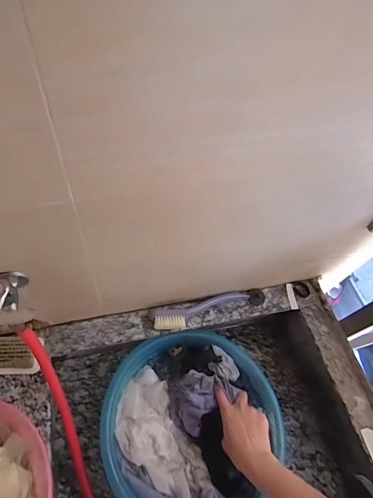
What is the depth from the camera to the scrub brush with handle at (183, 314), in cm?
69.1
